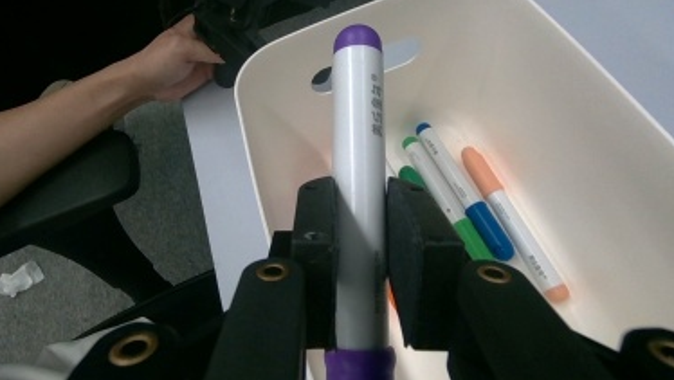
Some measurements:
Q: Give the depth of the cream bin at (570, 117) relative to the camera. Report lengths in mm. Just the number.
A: 235
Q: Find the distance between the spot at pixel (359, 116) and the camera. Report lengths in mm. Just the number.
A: 97
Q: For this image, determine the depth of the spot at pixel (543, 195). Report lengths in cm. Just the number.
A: 29.4
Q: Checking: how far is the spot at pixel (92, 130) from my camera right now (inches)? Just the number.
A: 14.6
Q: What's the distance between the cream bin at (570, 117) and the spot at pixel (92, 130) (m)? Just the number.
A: 0.401
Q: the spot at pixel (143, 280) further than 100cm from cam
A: No
